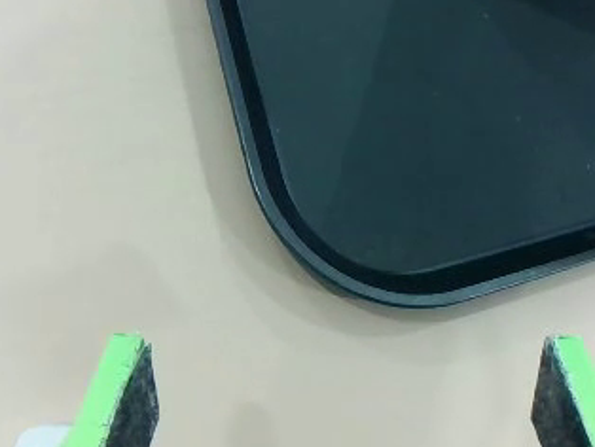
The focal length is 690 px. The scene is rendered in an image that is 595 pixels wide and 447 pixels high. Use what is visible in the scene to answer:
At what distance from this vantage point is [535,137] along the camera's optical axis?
27.4 centimetres

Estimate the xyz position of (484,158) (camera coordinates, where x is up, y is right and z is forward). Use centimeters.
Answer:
(2.5, 7.4, 26.5)

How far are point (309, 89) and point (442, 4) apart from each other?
0.254 ft

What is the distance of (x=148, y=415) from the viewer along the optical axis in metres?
0.128

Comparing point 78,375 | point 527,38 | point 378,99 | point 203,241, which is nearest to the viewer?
point 78,375

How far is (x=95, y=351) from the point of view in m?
0.219

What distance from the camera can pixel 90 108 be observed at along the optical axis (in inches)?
9.50

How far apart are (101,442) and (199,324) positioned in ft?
0.422

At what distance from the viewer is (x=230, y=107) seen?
25.4 cm

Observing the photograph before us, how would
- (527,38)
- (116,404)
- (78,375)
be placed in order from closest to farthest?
(116,404)
(78,375)
(527,38)

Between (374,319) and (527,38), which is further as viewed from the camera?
(527,38)

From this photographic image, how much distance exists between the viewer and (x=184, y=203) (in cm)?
23.9

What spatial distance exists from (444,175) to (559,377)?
0.153m

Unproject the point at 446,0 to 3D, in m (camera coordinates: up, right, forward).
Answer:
(0.097, 0.065, 0.284)

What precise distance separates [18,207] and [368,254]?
12.5 centimetres

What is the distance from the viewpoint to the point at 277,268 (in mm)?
240

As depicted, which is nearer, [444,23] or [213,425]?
[213,425]

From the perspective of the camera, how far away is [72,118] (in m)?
0.239

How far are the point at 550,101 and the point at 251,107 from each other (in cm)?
13.2

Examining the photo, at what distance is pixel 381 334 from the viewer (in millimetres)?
241

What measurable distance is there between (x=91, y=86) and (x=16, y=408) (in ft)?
0.389

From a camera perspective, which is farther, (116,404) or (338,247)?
(338,247)

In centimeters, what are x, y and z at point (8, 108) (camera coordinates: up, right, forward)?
(4.0, -10.7, 23.4)
